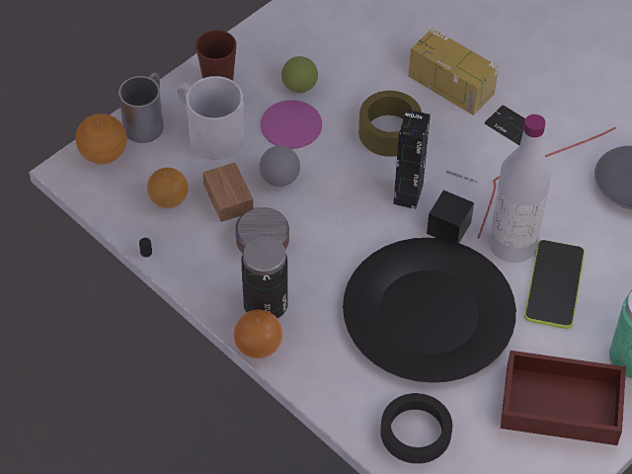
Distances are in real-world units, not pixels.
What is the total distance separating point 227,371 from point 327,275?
2.361 feet

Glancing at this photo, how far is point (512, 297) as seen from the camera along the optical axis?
252.2 centimetres

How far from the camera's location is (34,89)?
364.7 centimetres

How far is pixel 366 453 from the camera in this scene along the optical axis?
7.800 ft

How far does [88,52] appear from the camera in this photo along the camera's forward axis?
371.2cm

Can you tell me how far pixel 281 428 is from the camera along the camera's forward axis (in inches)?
124.04

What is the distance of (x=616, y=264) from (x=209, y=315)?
645mm

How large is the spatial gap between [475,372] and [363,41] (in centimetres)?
69.6

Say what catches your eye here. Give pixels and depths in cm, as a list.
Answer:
- jar (265, 276): 240.9 cm
- mug (141, 108): 264.1 cm

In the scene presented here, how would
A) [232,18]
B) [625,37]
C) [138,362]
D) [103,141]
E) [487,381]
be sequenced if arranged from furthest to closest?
[232,18] → [138,362] → [625,37] → [103,141] → [487,381]

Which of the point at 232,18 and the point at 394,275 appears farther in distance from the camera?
the point at 232,18

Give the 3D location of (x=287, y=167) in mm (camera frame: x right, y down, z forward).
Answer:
(-45, -111, 2614)

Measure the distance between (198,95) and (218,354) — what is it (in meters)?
0.734

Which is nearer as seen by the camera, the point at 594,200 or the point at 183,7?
the point at 594,200

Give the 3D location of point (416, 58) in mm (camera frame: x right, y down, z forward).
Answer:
(169, -300, 2754)

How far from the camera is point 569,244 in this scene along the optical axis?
2591 millimetres

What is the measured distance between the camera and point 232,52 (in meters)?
2.688

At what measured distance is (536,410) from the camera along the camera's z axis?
2419mm
